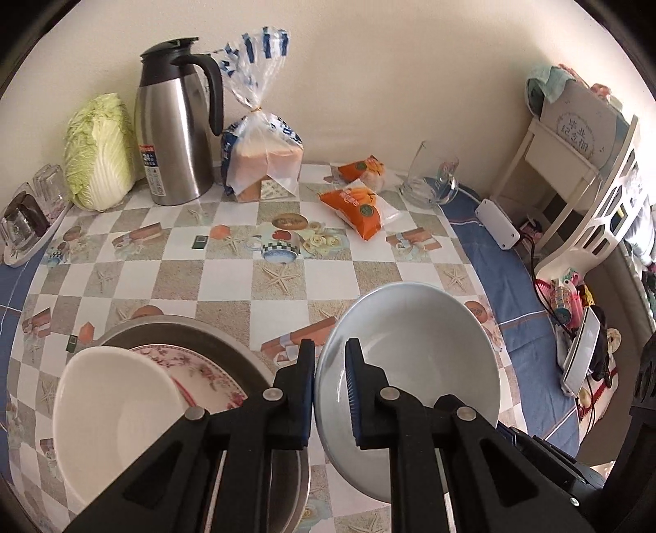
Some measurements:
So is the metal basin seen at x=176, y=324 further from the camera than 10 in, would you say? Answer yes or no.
No.
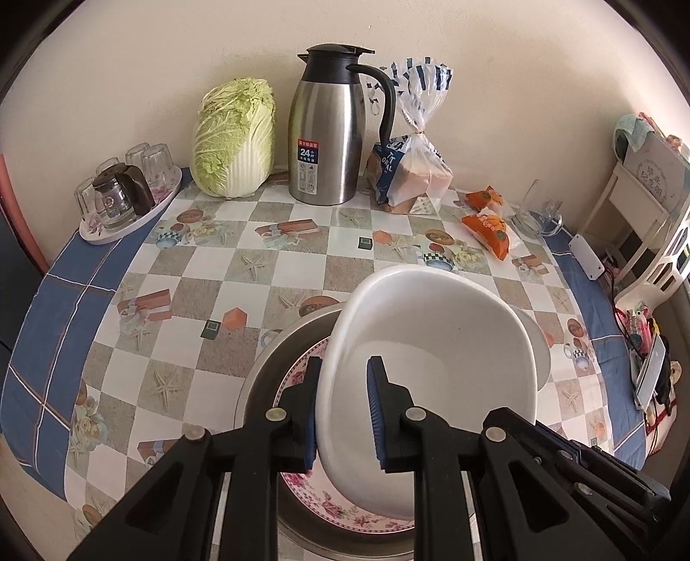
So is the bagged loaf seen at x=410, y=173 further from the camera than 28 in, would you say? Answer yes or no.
No.
